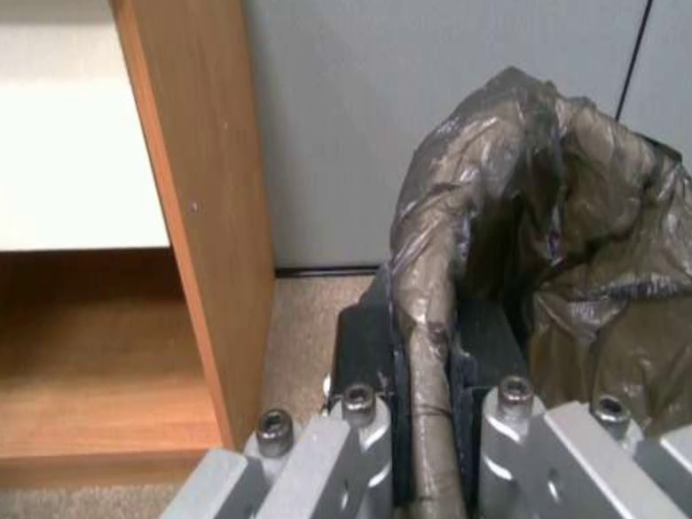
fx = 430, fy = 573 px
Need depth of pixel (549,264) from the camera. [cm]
Roughly 19.0 centimeters
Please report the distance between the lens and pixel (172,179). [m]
Roughly 0.328 meters
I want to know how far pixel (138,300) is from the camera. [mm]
Roughly 652 millimeters
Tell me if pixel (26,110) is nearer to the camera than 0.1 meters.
No
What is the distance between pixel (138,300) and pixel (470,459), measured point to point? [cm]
Roughly 64.0 centimeters
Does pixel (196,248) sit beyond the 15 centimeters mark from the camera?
Yes
